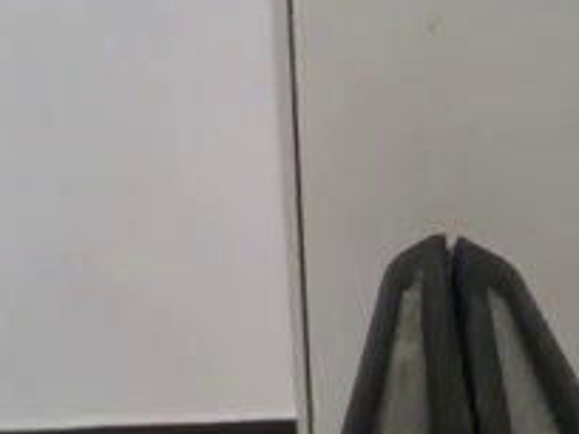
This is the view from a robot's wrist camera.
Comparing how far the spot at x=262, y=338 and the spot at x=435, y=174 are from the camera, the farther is the spot at x=262, y=338.
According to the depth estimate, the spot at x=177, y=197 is 107.0 cm from the camera.
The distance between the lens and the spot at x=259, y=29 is 95.1 cm.
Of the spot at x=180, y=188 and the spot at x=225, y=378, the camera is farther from the spot at x=225, y=378.
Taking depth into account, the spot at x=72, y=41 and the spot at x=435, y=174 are 45.2 cm apart.
